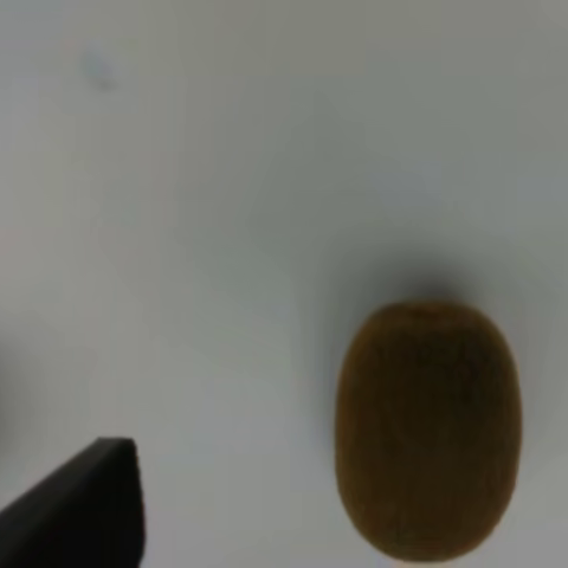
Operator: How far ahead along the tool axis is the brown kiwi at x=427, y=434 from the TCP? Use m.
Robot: 0.074 metres
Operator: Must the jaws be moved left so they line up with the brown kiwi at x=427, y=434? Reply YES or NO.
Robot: NO
